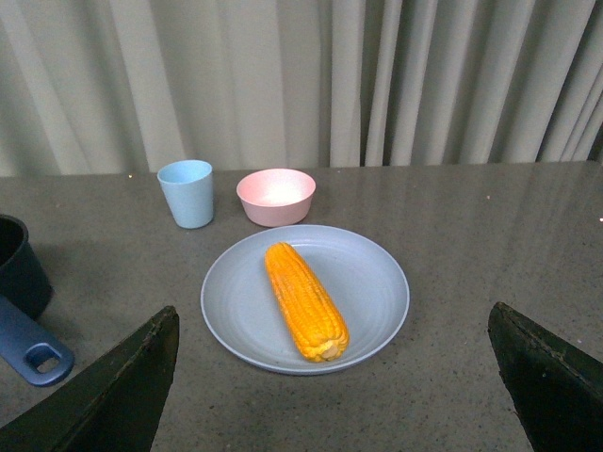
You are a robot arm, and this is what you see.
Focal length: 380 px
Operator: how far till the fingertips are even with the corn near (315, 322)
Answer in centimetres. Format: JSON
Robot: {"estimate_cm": 18.2}
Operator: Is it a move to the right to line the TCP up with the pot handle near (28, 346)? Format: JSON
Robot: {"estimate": false}
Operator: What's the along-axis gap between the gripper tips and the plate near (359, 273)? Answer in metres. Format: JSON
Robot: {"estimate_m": 0.297}
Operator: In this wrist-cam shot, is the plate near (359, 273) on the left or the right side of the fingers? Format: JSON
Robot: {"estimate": "right"}
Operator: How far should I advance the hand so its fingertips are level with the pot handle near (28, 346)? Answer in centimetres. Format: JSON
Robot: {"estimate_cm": 11.4}
